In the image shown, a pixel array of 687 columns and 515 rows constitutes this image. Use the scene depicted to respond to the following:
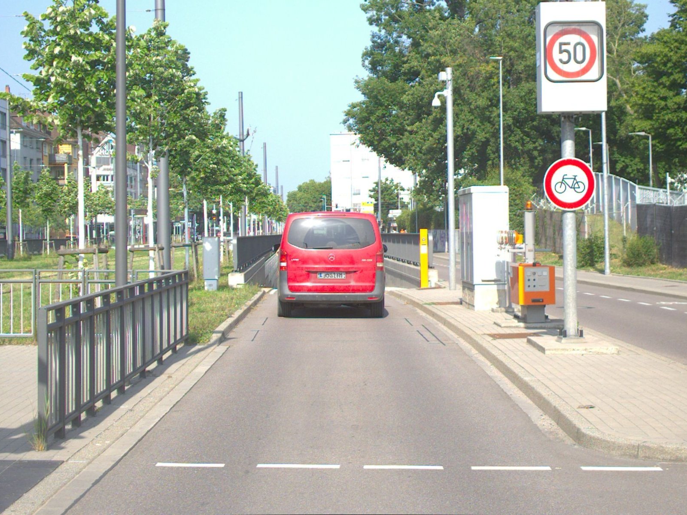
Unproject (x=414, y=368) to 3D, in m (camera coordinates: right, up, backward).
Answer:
(0.78, -1.21, -16.10)

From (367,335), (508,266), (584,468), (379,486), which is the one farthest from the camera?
(508,266)

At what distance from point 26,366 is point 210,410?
4.24 m

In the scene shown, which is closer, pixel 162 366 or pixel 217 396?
pixel 217 396

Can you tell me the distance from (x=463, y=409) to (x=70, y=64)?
35.2ft

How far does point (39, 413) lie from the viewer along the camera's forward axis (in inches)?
464

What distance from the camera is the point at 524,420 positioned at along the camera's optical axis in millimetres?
11779

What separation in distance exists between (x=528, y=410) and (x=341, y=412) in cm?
163

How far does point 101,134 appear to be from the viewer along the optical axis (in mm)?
22086

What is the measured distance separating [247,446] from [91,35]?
12357mm

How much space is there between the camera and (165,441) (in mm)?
10429

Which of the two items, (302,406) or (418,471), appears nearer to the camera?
(418,471)

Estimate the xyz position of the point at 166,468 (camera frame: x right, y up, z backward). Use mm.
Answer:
(-1127, -1333, -9385)

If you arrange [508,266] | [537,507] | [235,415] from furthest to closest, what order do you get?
[508,266]
[235,415]
[537,507]

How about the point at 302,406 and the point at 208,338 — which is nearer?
the point at 302,406

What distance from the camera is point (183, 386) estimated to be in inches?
548

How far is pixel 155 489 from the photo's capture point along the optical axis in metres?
8.46

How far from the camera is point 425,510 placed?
800 cm

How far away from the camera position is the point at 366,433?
11.0m

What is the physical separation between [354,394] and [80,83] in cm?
924

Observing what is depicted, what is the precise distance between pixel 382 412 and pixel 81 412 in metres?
2.78

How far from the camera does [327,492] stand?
8520 millimetres

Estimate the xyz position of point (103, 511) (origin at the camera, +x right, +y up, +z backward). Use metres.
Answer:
(-1.27, -1.34, -7.81)
